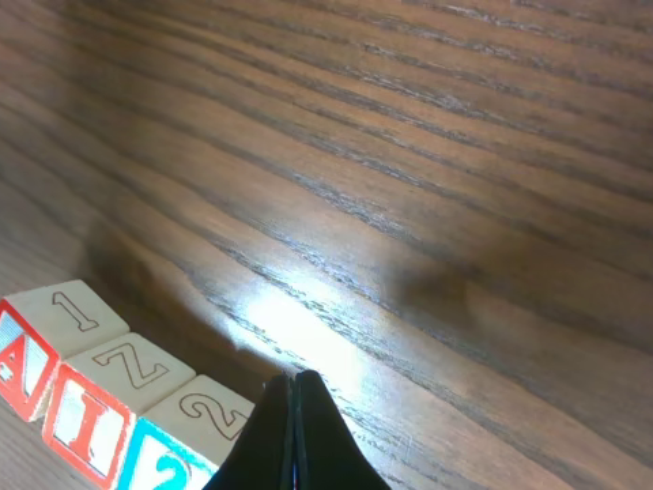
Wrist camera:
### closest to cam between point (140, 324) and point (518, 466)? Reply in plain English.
Of point (140, 324) and point (518, 466), the camera is closer to point (518, 466).

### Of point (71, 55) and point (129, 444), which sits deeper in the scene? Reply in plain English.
Out of point (71, 55) and point (129, 444), the one further from the camera is point (71, 55).

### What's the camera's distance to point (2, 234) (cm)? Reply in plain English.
The camera is separated from point (2, 234) by 16.6 centimetres.

